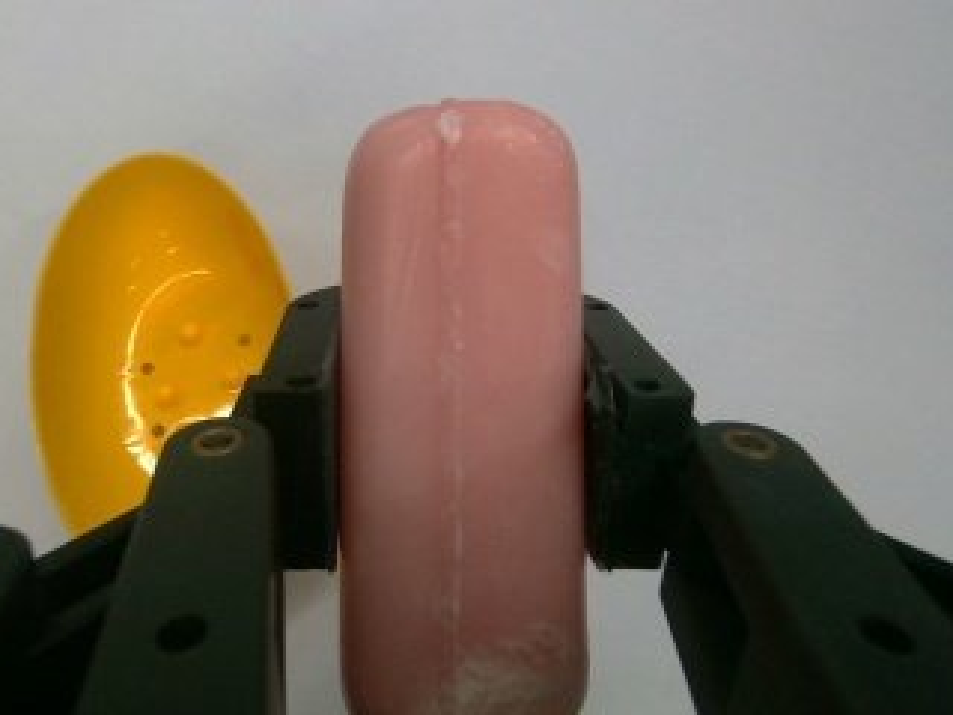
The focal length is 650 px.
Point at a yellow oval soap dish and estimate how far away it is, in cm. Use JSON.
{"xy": [156, 335], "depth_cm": 20.1}
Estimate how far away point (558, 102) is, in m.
0.264
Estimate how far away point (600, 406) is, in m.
0.080
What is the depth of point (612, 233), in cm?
24.9
